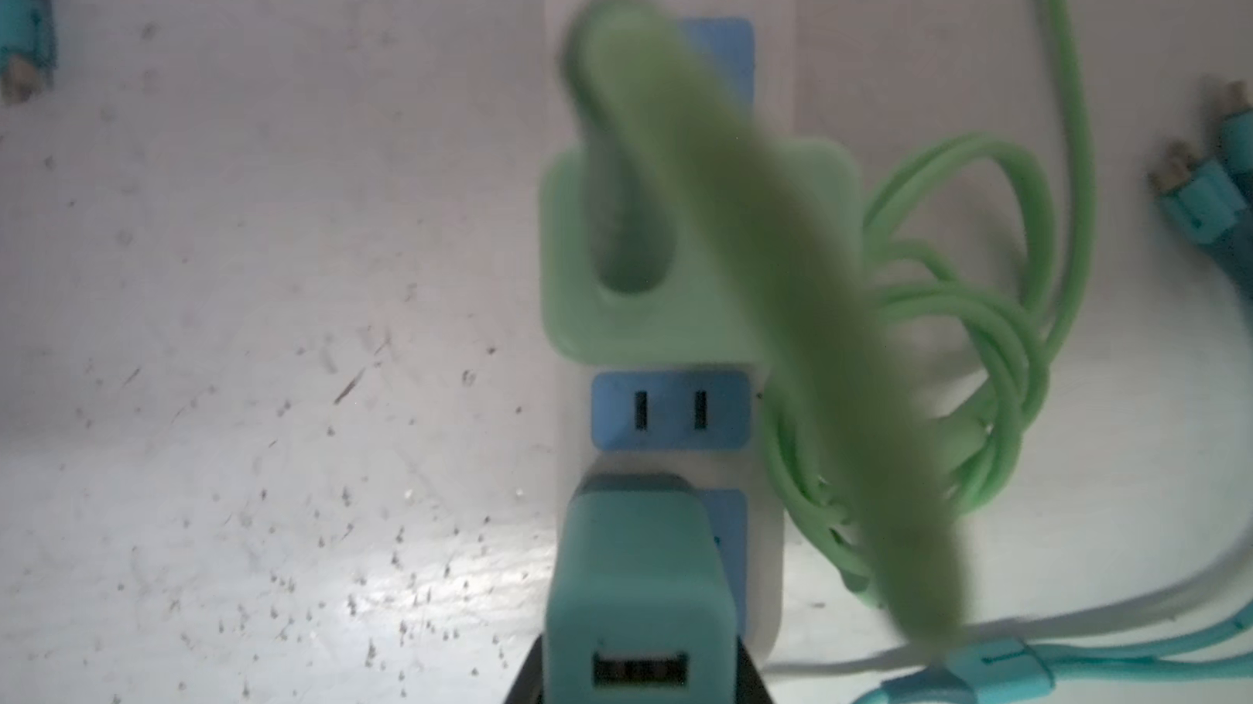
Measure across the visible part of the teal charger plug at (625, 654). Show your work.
Actual size ≈ 2.5 cm
Endpoints: (543, 654), (737, 654)
Size in pixels = 737 - 543 = 194 px
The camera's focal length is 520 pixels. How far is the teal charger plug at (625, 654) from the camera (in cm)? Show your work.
Distance from the camera = focal length * actual size / size in pixels = 520 * 2.5 / 194 = 6.7 cm
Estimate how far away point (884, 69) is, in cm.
13.2
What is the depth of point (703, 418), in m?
0.110
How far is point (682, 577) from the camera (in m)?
0.071
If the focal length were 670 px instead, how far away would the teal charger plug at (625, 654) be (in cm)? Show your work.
Distance from the camera = focal length * actual size / size in pixels = 670 * 2.5 / 194 = 8.6 cm
